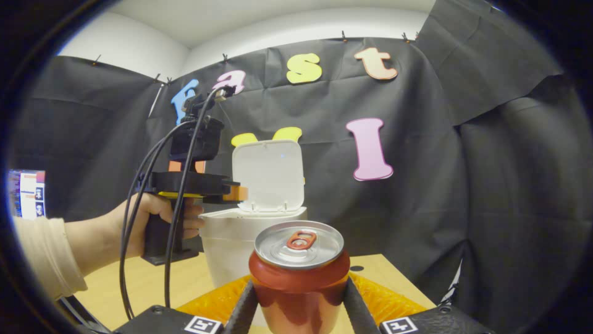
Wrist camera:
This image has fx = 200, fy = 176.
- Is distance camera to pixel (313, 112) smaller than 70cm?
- no
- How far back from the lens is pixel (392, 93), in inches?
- 31.3in from the camera.
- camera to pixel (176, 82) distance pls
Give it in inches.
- It's 45.7in away.
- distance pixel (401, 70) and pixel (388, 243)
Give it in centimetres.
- Around 96.1cm, point to point.
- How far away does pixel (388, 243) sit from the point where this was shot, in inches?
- Estimated at 28.5in.
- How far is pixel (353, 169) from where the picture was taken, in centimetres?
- 78.6cm.
